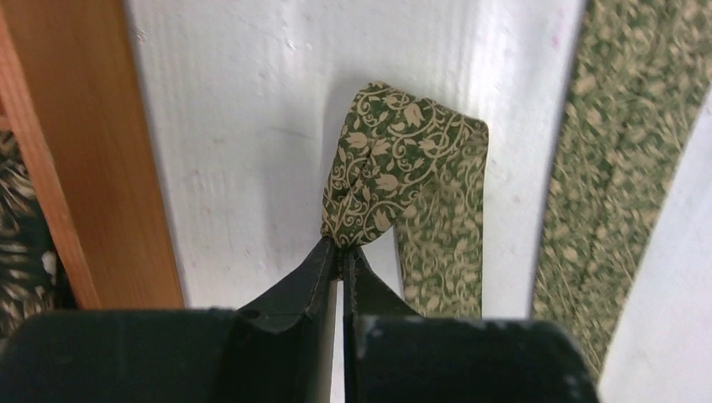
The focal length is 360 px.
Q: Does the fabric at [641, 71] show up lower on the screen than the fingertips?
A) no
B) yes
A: A) no
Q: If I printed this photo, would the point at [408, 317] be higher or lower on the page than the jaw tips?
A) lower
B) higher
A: A) lower
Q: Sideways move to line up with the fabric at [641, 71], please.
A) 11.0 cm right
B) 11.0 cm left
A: A) 11.0 cm right
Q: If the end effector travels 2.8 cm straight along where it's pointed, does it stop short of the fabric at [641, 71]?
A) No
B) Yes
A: B) Yes
